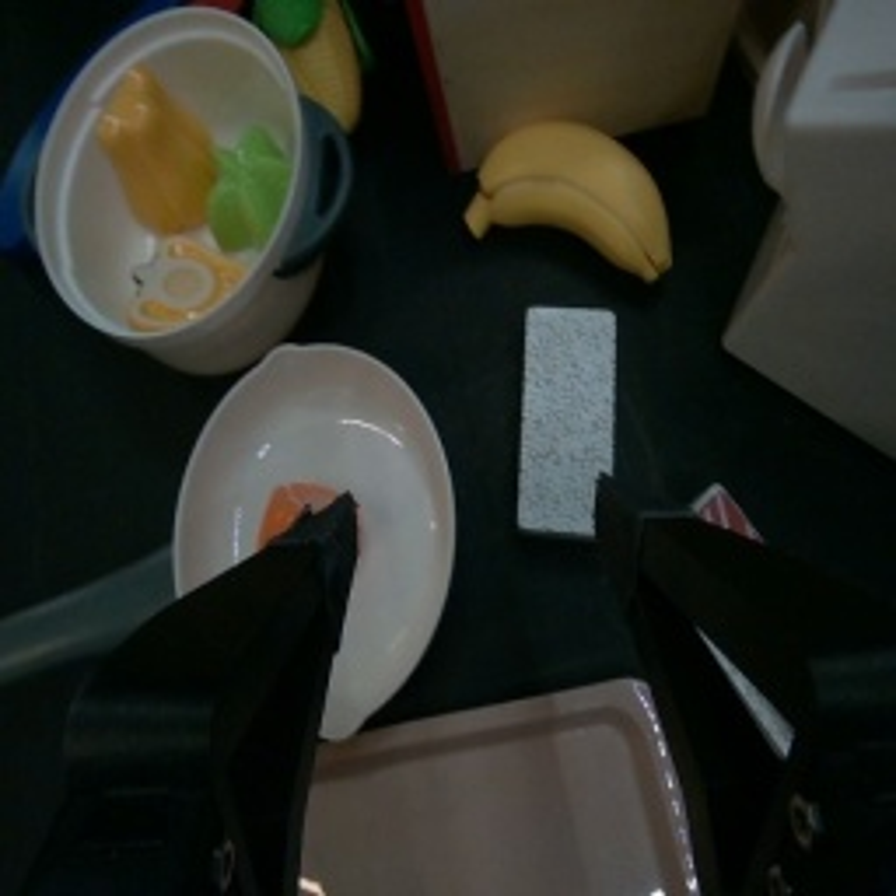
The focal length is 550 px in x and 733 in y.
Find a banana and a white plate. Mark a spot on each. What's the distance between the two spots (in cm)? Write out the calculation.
Banana: pixel (582, 183), depth: about 24.8 cm
White plate: pixel (337, 418), depth: about 25.6 cm
Offset across the image: about 13.7 cm
Depth offset = 25.6 - 24.8 = 0.8 cm
Straight-line distance = sqrt(offset across the image^2 + depth offset^2) = sqrt(13.7^2 + 0.8^2) = 13.7 cm
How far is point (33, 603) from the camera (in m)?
0.261
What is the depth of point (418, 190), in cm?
29.2
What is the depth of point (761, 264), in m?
0.225
